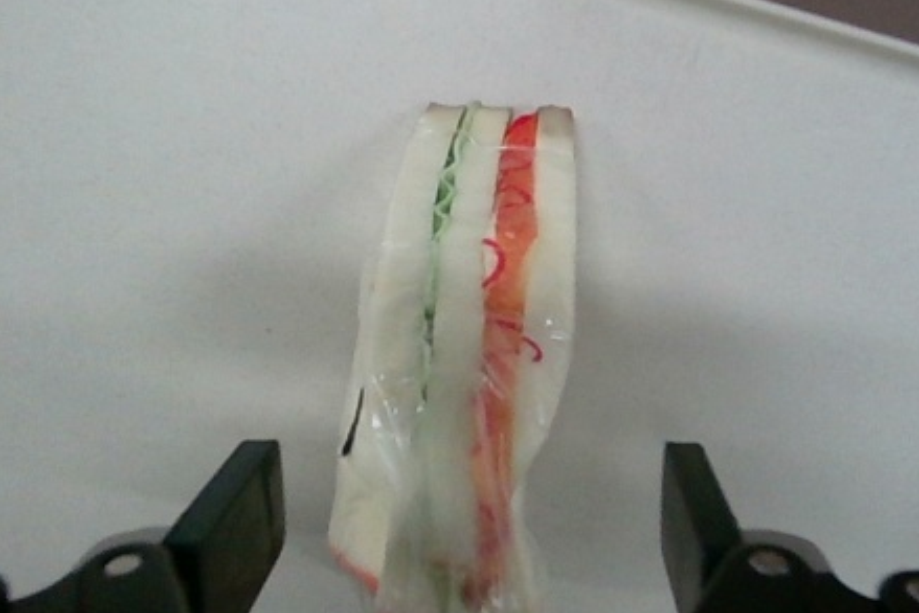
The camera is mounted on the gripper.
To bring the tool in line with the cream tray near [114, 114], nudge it left.
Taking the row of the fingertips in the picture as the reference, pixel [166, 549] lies below it.
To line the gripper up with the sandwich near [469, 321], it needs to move 0.4 cm to the left.
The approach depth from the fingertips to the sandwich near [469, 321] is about 3.4 cm.
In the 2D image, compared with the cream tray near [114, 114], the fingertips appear lower.
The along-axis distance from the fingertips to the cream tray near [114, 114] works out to 8.9 cm.
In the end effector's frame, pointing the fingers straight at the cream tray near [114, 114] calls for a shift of 11.3 cm to the left and 6.6 cm up.
